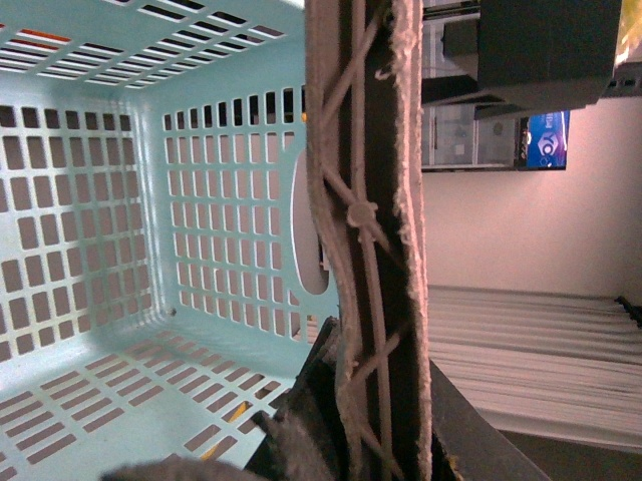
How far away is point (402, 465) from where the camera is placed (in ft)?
0.23

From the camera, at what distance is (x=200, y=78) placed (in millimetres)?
297

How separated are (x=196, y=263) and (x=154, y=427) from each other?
0.488 ft

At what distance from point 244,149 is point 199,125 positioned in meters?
0.05

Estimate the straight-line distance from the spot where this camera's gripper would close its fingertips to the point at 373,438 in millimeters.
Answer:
33

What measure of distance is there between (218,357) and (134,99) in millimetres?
225

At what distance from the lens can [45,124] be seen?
284mm

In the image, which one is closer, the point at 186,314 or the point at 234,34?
the point at 234,34

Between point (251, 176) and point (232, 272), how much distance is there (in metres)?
0.09

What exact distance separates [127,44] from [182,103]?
0.09 meters

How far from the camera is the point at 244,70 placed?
0.28 meters

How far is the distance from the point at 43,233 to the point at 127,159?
0.292ft

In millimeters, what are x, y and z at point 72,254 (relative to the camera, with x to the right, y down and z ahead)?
(-194, 7, 312)

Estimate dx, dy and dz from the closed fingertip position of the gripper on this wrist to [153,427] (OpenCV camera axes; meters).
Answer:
(-0.118, 0.098, 0.158)

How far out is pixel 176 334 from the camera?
0.36 m

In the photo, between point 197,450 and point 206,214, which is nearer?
point 197,450

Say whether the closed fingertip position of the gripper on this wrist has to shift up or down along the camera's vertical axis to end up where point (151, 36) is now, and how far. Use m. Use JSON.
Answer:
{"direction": "up", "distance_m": 0.137}

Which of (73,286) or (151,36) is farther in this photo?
(73,286)

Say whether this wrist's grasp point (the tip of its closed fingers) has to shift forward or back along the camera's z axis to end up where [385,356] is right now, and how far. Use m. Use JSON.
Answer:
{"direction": "back", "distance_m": 0.031}

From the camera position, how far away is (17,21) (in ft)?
0.62

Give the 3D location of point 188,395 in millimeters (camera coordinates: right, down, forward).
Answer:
(-96, 109, 289)

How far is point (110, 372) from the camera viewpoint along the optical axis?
0.31m

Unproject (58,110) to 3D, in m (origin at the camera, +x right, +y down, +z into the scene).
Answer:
(-0.190, -0.098, 0.288)

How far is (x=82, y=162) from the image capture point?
1.014ft

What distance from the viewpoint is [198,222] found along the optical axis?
354mm
